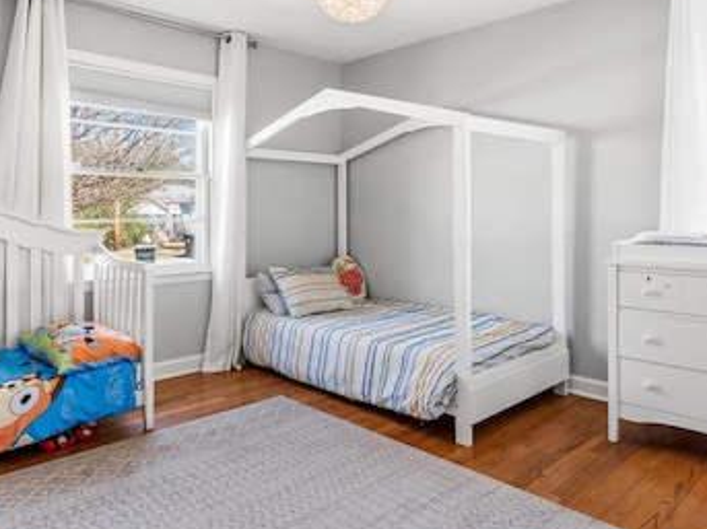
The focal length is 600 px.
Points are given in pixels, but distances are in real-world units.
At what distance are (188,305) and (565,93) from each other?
272 cm

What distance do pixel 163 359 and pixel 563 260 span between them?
8.33 ft

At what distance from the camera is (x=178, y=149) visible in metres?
4.01

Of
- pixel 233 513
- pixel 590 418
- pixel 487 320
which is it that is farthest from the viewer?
pixel 487 320

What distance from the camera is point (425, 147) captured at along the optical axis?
13.8 ft

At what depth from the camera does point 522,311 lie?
3706 mm

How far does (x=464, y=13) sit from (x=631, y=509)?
284 cm

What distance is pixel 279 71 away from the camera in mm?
4368

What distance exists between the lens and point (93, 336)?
2963 millimetres

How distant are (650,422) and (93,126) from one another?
346cm

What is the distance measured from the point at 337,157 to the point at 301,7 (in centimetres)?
131

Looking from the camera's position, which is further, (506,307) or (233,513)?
(506,307)

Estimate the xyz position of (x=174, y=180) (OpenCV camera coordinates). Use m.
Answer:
(-1.19, -0.57, 3.99)

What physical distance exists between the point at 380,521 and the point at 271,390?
160 centimetres

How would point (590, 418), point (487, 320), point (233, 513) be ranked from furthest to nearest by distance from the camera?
point (487, 320) → point (590, 418) → point (233, 513)

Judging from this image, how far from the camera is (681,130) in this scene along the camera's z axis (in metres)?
2.81

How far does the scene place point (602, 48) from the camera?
3.22m

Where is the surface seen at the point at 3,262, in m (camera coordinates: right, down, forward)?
(-1.81, -0.02, 3.19)

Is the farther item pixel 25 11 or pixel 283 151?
pixel 283 151

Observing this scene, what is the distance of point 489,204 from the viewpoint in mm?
3839

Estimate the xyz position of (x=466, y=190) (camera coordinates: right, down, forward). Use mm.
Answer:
(536, -355, 2776)

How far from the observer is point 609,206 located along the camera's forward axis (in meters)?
3.28

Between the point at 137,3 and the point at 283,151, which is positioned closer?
the point at 137,3
